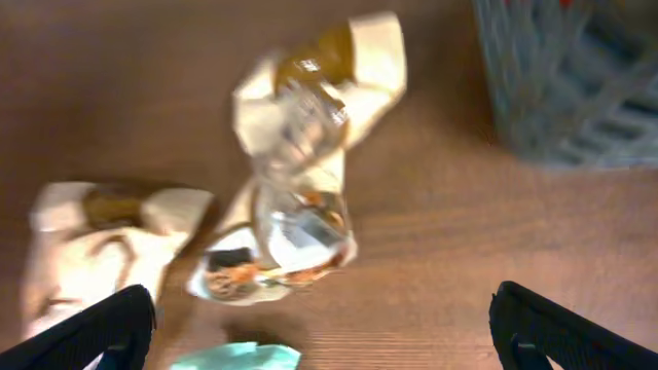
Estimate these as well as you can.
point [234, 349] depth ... 21.9 centimeters
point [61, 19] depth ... 37.3 centimeters
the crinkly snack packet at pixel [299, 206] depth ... 21.4 centimeters
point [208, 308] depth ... 25.5 centimeters
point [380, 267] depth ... 24.4 centimeters
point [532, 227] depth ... 23.5 centimeters
